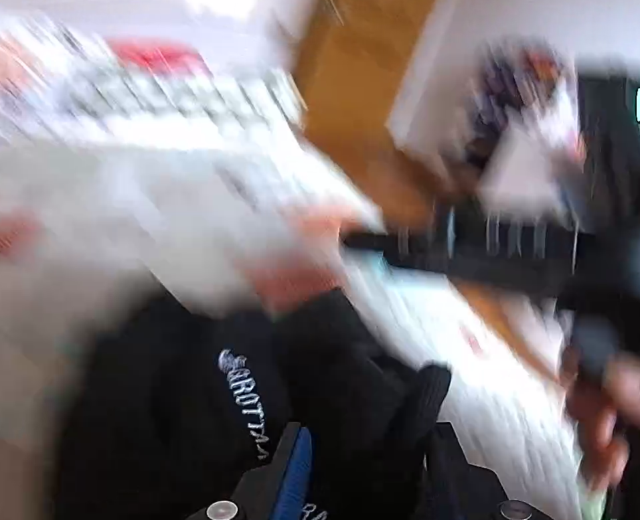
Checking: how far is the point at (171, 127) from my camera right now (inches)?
26.0 in.
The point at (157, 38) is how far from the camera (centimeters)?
202.2 cm.
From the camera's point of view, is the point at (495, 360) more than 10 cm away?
Yes.
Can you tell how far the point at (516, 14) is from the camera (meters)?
2.146 m.
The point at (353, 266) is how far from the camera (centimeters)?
41.1 cm.
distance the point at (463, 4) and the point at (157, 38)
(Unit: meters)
2.096 m.
